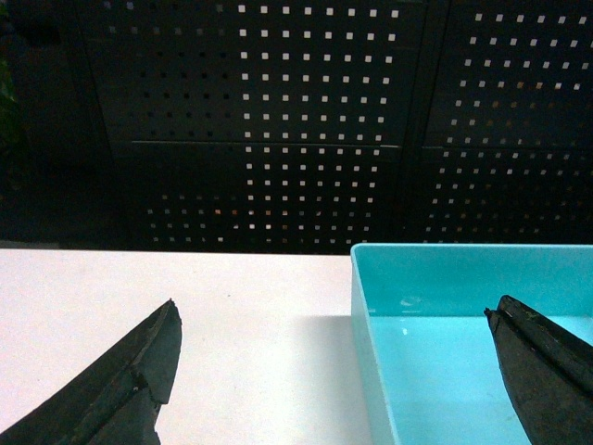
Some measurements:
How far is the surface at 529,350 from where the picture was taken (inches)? Roughly 3.3 in
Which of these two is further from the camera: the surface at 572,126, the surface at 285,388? The surface at 572,126
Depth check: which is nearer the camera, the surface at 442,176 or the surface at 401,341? The surface at 401,341
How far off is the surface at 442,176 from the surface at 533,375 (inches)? Roughly 28.6 in
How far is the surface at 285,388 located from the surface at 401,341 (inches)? Roughly 5.2 in
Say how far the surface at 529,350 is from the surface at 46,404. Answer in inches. Roughly 3.8 in
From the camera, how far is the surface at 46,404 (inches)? Roughly 2.6 in
